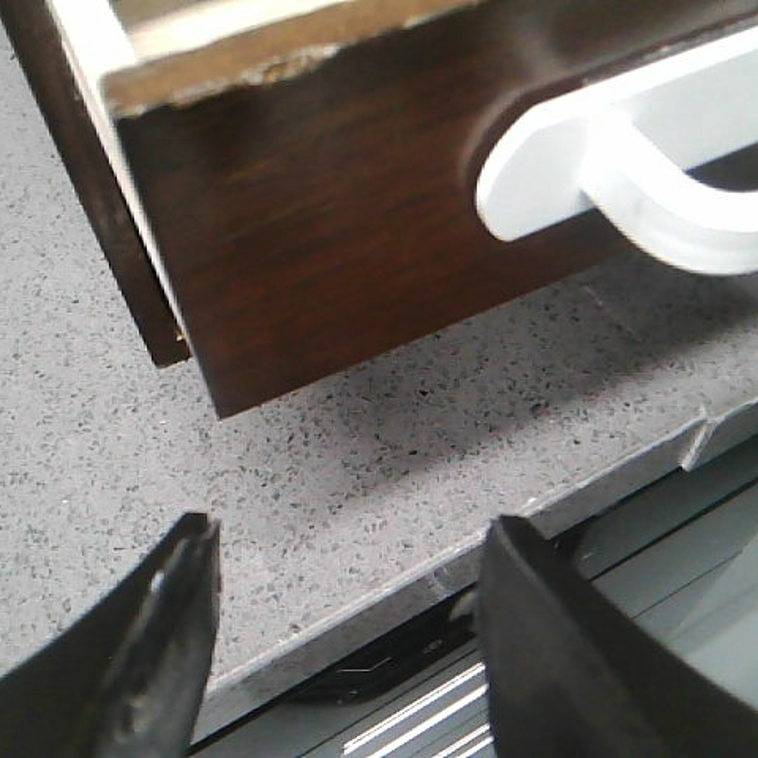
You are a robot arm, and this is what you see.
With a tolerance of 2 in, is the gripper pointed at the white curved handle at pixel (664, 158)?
no
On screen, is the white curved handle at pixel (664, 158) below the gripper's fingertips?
no
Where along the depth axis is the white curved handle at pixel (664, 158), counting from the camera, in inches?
around 5.2 in
